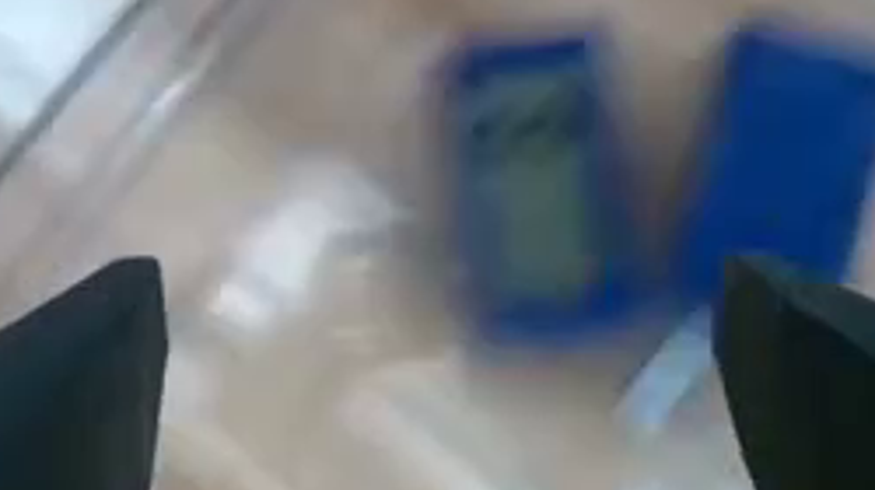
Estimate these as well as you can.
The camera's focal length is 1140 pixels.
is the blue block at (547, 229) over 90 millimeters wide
no

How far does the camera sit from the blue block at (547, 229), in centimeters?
23.2 centimeters from the camera.

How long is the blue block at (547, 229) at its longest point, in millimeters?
I make the blue block at (547, 229) about 63 millimeters.

